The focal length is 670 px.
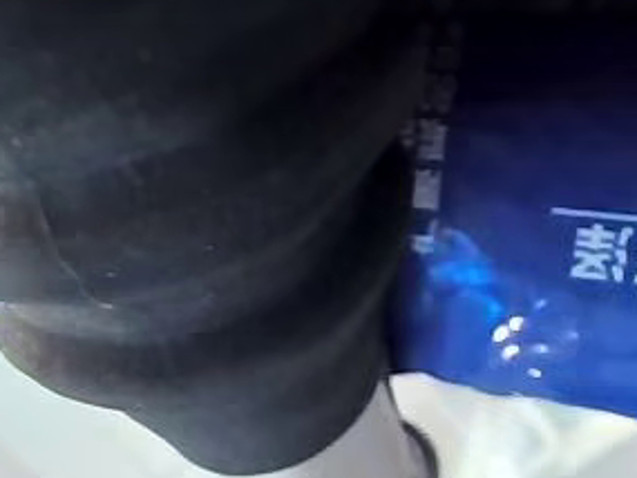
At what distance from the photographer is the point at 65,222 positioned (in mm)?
64

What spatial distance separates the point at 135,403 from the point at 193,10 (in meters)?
0.043

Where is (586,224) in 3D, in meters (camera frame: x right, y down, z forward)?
(0.031, -0.002, 0.075)

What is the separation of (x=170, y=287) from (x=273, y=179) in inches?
0.59

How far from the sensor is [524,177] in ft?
0.252

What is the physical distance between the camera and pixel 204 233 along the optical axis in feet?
0.210

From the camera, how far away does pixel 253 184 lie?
0.205 feet

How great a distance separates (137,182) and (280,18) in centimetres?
1.8

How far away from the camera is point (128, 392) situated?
0.077 meters

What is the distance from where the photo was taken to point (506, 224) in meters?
0.079

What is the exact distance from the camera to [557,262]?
0.079 meters

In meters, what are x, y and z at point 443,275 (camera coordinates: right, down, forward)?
(0.016, 0.005, 0.087)

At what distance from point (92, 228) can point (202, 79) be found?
0.017 metres

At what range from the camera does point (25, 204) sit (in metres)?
0.064

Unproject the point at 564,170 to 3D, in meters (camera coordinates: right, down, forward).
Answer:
(0.028, -0.008, 0.075)

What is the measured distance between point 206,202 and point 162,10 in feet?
0.051

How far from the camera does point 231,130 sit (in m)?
0.061
